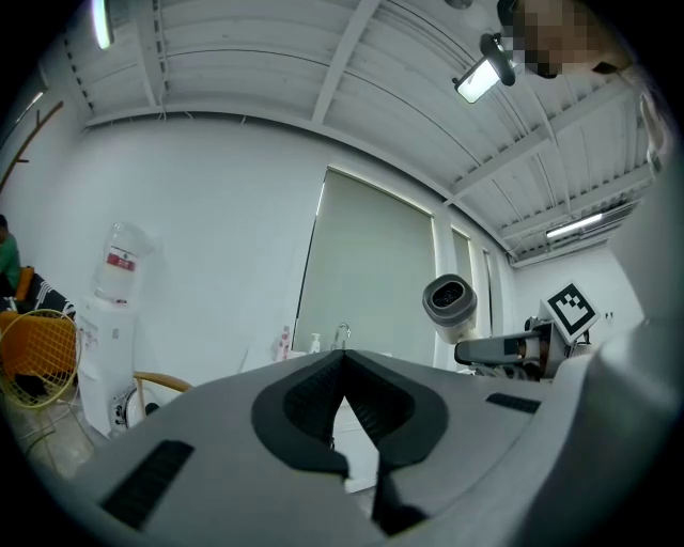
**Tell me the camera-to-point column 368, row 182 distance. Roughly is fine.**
In this image, the depth of point column 368, row 182 is roughly 1.6 meters.

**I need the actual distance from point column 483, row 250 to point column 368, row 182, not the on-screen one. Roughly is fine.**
A string stretched from point column 483, row 250 to point column 368, row 182 would measure 2.4 meters.

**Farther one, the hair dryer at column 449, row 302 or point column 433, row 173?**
Between the hair dryer at column 449, row 302 and point column 433, row 173, the more distant from the lens is point column 433, row 173.

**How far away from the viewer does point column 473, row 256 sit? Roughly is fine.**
The estimated depth of point column 473, row 256 from the camera is 2.2 meters.

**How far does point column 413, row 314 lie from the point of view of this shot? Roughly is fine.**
Measured from the camera, point column 413, row 314 is 1.5 meters away.

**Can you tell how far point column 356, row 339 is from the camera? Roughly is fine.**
In camera coordinates, point column 356, row 339 has a depth of 1.2 meters.

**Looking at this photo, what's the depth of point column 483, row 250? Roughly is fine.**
Point column 483, row 250 has a depth from the camera of 2.3 meters.

